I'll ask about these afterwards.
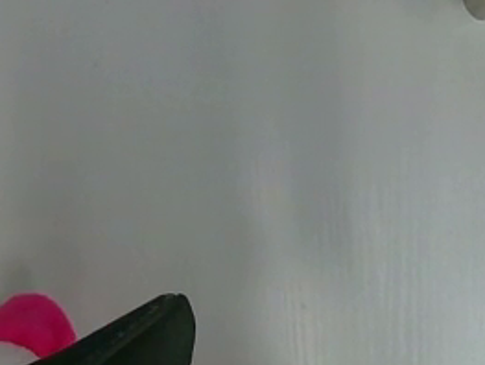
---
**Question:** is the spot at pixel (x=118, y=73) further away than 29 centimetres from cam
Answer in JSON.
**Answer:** {"value": true}

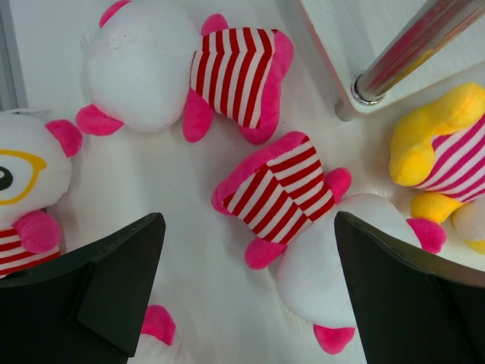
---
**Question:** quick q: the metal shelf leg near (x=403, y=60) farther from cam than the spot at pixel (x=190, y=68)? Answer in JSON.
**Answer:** {"value": false}

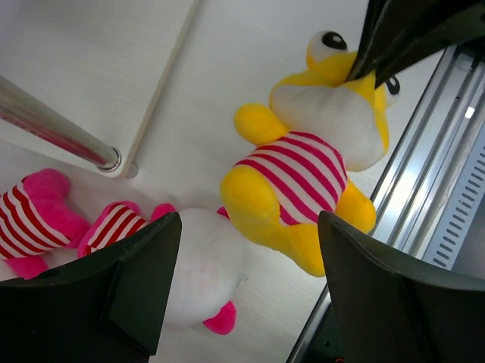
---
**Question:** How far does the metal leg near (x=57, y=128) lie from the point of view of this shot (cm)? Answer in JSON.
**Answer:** {"value_cm": 22.6}

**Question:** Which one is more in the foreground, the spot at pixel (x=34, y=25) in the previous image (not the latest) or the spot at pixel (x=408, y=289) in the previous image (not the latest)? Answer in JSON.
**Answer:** {"value": "spot at pixel (x=408, y=289) in the previous image (not the latest)"}

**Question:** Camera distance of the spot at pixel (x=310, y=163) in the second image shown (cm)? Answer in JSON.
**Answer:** {"value_cm": 24.5}

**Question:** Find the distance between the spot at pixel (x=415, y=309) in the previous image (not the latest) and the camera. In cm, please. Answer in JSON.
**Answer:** {"value_cm": 7.6}

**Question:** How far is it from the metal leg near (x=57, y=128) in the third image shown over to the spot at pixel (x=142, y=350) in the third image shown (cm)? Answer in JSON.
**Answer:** {"value_cm": 19.5}

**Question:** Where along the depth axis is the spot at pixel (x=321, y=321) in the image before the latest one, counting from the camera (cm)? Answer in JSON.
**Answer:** {"value_cm": 24.1}

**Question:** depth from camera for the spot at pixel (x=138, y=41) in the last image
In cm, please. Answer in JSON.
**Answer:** {"value_cm": 36.2}

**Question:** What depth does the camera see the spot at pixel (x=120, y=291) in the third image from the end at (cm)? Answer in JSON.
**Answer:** {"value_cm": 37.8}

